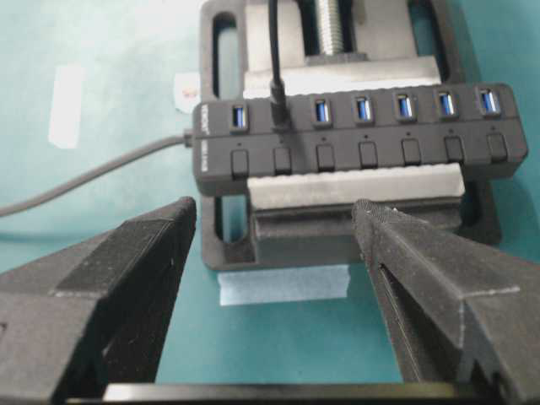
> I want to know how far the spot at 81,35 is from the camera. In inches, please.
Close to 14.6 in.
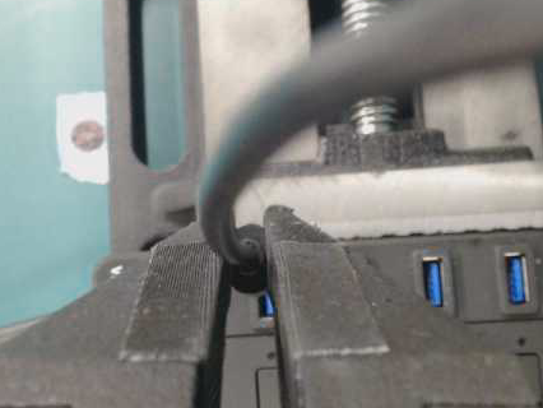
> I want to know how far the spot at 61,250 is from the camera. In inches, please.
Close to 10.4 in.
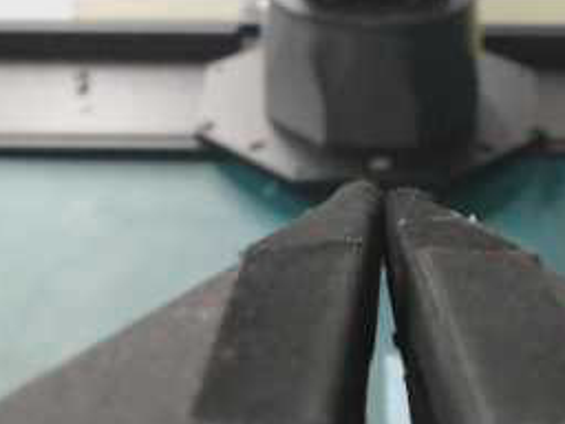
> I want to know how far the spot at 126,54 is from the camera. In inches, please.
Close to 35.2 in.
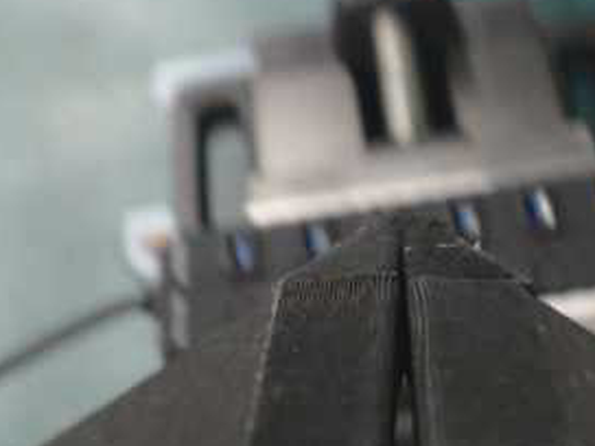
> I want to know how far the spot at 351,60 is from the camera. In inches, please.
Close to 19.0 in.
